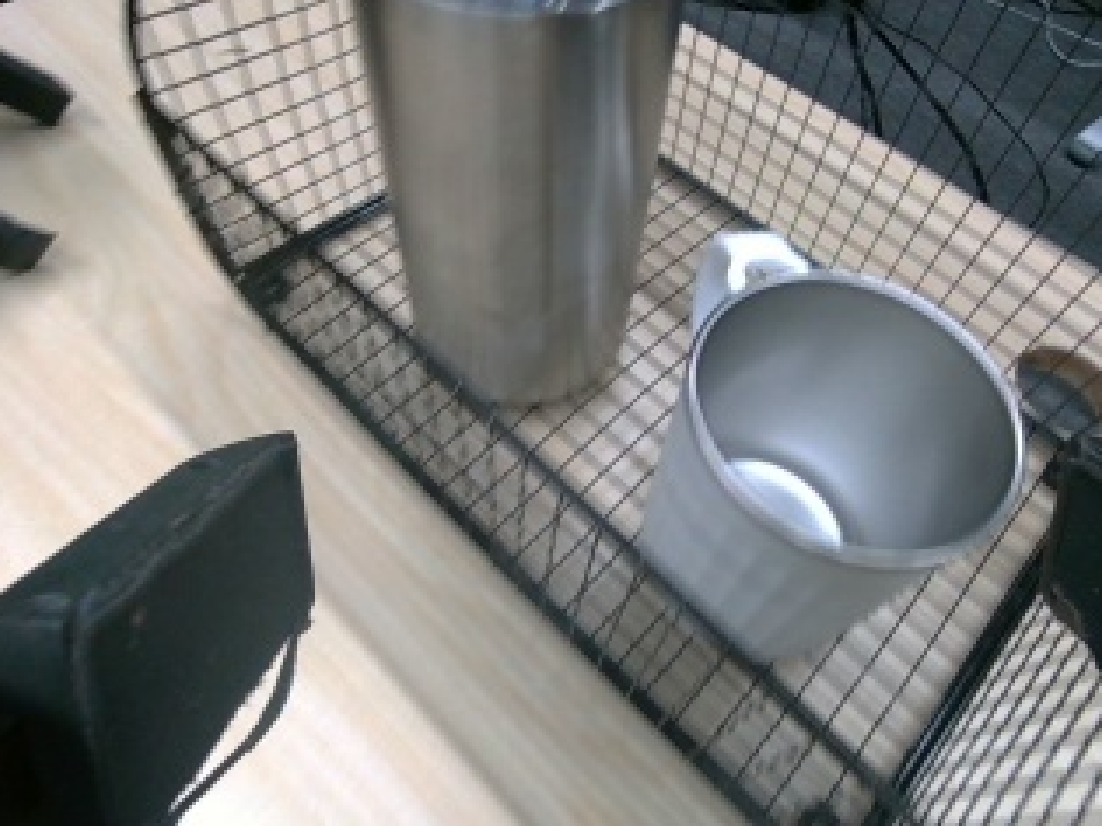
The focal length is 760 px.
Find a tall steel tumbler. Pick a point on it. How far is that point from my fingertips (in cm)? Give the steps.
Where the fingertips would meet: pixel (667, 450), depth ≈ 11.2 cm
Tall steel tumbler: pixel (523, 180), depth ≈ 20.2 cm
Ahead = object depth − fingertip depth = 20.2 − 11.2 = 9.0 cm
Right of the fingertips ≈ -3.1 cm
Down from the fingertips ≈ -6.6 cm
Distance = √(ahead² + right² + down²) = √(9.0² + (-3.1)² + (-6.6)²) = 11.6 cm
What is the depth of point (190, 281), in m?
0.328
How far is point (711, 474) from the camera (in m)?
0.169
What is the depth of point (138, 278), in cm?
32.8
